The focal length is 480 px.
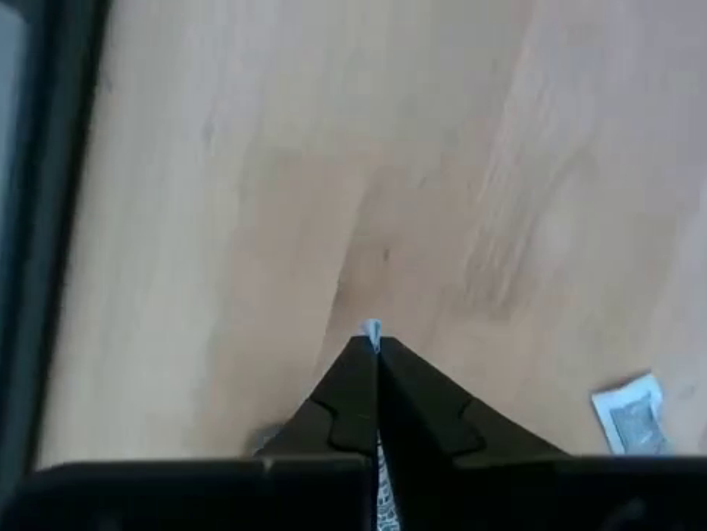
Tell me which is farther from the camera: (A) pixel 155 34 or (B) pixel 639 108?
(B) pixel 639 108

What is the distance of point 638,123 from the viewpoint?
0.20 m

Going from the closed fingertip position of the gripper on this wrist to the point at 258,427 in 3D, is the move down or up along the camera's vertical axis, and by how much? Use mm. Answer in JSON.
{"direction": "down", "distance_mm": 51}

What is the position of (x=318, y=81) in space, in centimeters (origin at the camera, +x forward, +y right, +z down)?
(18.3, -1.4, -7.0)

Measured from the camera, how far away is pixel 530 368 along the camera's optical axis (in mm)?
214

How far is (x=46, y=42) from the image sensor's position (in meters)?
0.17

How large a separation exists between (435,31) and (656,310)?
15.1 cm

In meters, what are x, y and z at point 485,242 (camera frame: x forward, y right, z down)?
(0.201, 0.054, -0.009)

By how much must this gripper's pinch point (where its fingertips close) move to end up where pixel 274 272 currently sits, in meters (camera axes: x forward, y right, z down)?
(0.086, -0.037, -0.017)

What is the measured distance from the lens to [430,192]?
0.20 m

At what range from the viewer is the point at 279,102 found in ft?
0.60

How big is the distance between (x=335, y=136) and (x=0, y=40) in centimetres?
12.8

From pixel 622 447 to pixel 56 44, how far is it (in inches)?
11.34

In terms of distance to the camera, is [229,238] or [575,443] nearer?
[229,238]

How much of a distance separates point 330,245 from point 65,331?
4.62 inches

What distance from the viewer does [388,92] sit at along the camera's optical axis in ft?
0.61

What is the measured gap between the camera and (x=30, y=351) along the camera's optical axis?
0.19 metres

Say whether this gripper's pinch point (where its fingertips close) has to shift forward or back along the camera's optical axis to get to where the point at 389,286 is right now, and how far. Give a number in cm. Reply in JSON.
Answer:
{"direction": "forward", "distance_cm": 9.1}

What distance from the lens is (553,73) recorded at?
0.19 metres

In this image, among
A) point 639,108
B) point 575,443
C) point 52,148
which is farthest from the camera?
point 575,443

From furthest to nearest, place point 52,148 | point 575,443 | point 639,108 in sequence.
point 575,443 → point 639,108 → point 52,148

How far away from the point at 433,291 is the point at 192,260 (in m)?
0.10

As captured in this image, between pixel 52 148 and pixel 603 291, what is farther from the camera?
pixel 603 291

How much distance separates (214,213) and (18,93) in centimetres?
8.4

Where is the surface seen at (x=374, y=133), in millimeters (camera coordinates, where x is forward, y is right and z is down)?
(189, 8, -52)

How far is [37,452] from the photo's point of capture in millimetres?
203

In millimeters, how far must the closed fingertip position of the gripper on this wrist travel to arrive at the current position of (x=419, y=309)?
97
